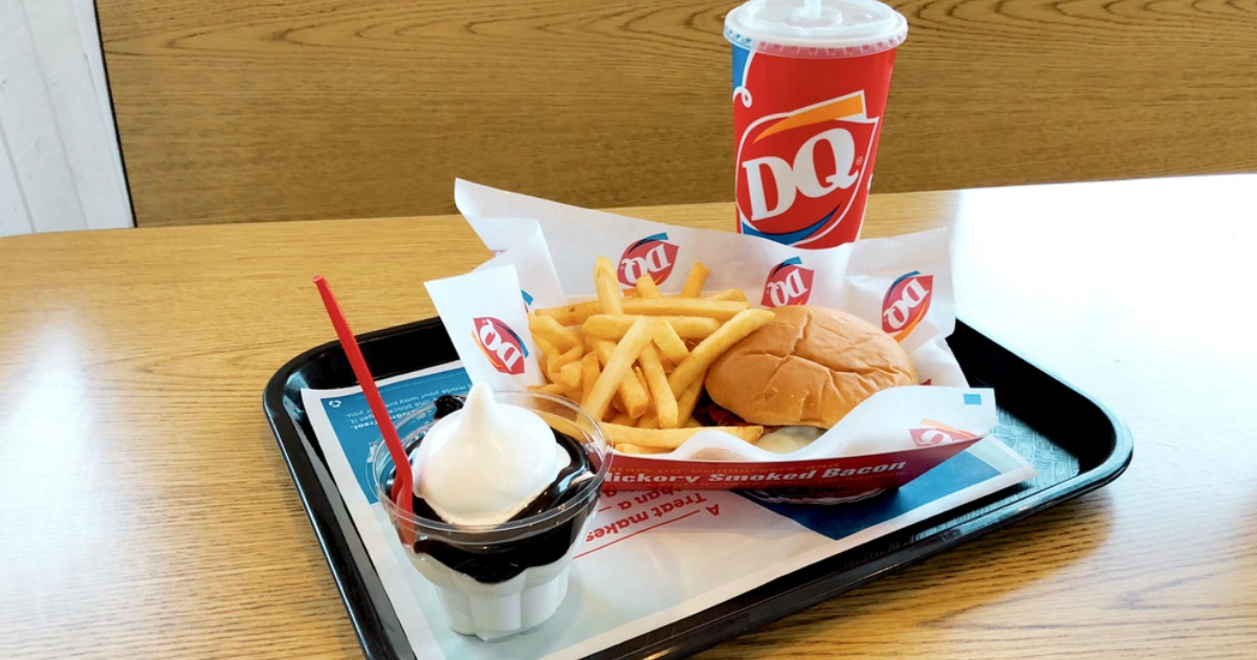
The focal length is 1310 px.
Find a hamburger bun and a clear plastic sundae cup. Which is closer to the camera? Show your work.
Hamburger bun: at (807, 369), depth ~ 65.6 cm
Clear plastic sundae cup: at (509, 549), depth ~ 52.6 cm
Compare the depths: 52.6 < 65.6
Closer to the camera: clear plastic sundae cup
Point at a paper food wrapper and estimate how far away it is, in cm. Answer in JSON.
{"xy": [767, 282], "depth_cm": 76.2}
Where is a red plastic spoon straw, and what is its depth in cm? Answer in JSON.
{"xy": [370, 394], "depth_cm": 53.1}
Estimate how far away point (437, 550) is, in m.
0.524
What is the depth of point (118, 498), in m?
0.639
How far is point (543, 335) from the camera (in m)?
0.699
